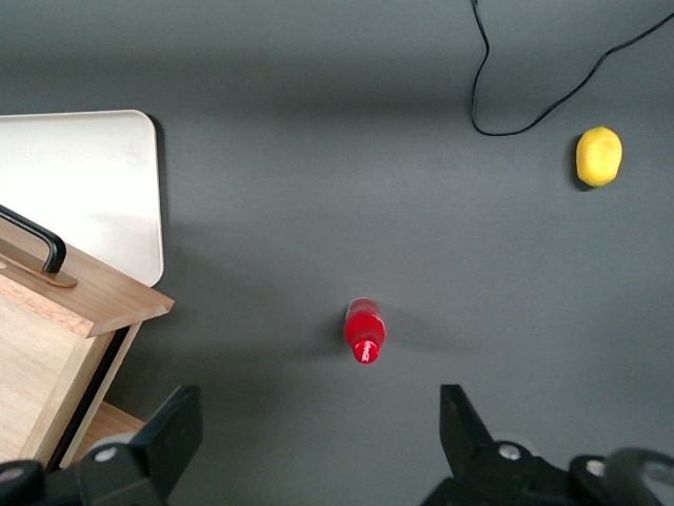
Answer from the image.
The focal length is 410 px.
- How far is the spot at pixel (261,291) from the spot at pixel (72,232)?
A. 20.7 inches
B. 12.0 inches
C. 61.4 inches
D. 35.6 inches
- B
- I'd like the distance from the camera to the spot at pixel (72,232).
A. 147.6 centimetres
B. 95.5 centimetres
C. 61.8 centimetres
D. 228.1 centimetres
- C
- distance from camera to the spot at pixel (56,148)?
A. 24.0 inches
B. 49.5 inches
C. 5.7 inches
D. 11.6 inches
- A
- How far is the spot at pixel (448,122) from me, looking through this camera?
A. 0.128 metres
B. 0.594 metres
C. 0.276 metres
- B
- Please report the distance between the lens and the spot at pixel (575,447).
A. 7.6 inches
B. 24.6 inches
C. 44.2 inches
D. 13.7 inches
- B
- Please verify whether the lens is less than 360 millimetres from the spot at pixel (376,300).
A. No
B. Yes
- A
